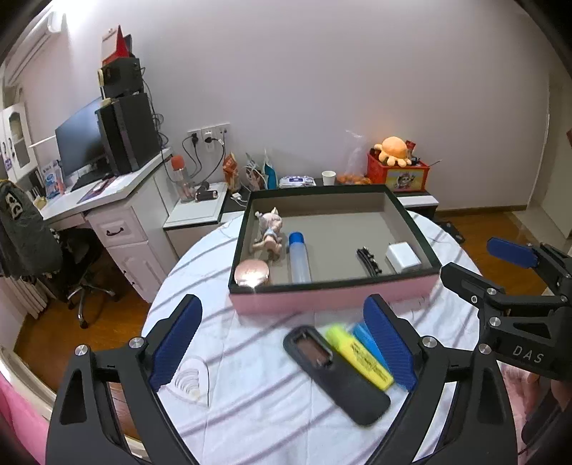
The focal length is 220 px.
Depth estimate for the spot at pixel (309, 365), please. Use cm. 20.7
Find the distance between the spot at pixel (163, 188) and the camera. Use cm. 100.0
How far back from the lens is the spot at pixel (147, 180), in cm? 85.6
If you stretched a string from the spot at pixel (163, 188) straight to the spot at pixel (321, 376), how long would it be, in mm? 1101
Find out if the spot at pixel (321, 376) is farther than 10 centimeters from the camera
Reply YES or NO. YES.
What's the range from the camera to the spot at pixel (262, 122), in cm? 105.2
